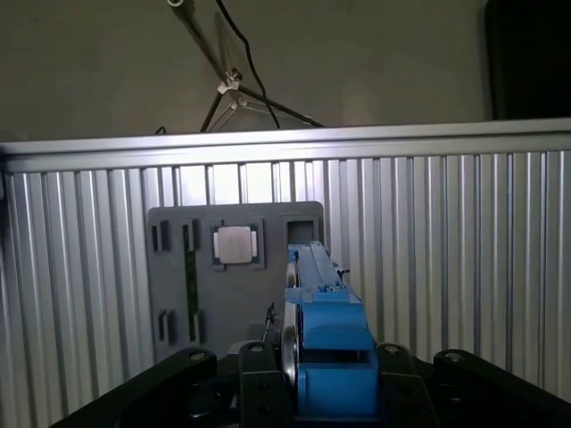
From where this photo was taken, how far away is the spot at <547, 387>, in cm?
43.3 cm
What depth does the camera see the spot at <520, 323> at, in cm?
42.6 cm
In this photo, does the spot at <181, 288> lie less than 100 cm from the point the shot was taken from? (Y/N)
Y
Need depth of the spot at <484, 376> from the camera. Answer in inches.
3.5 in
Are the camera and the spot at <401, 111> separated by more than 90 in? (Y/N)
N
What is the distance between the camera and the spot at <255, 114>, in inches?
45.0 in
